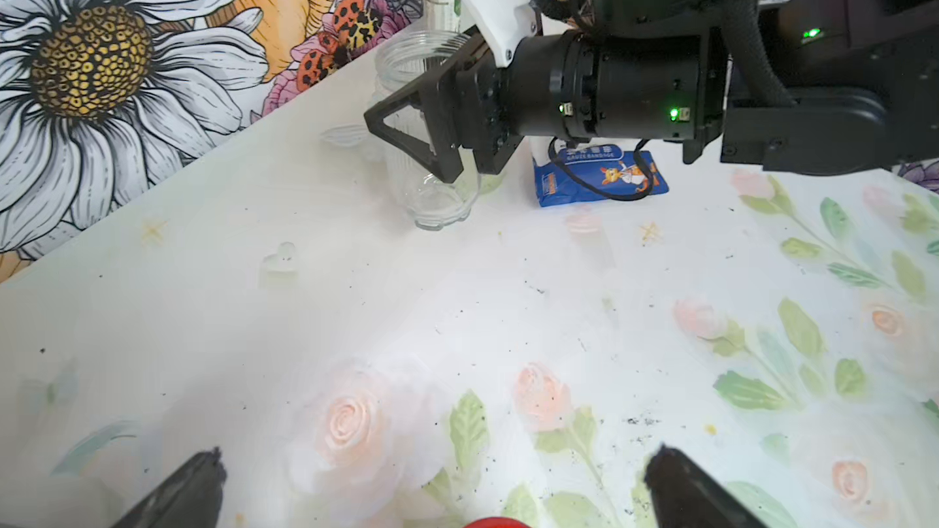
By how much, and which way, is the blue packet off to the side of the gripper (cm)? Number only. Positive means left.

-16.2

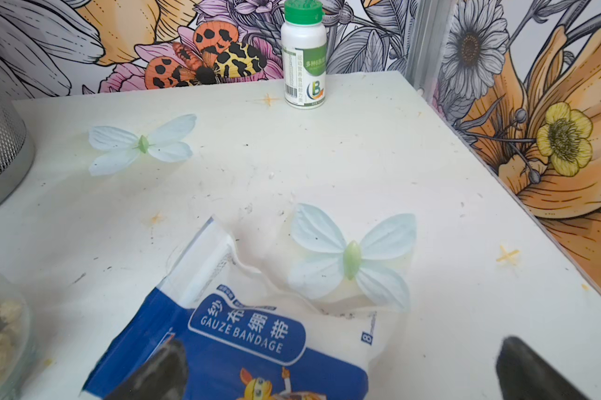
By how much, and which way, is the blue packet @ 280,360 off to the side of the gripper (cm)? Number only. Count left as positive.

+3.0

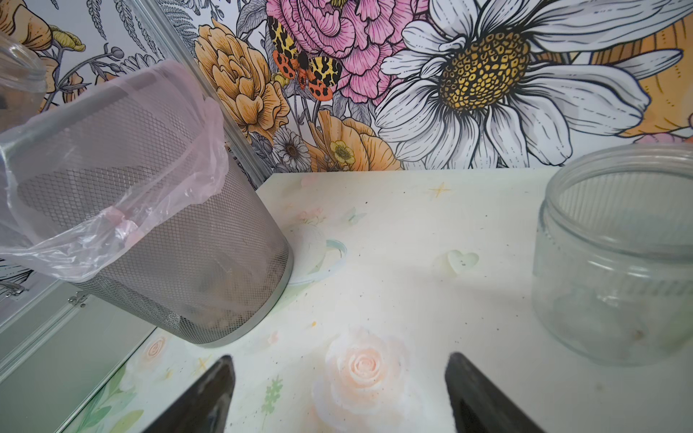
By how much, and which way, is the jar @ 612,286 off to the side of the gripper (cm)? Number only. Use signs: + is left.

-13.8

